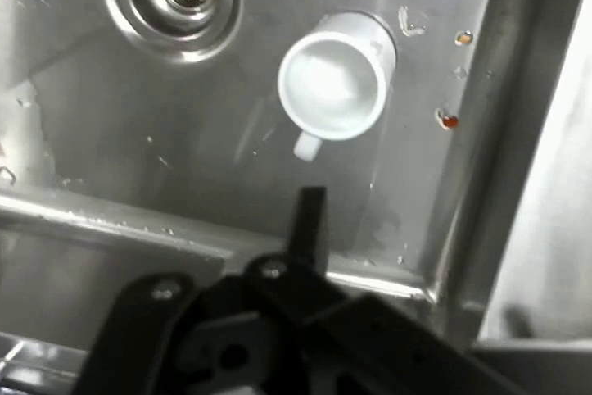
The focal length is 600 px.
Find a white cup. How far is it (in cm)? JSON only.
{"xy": [339, 64], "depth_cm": 46.5}
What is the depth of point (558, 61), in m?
0.38
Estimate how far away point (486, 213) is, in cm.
52.7
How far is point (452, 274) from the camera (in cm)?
60.2
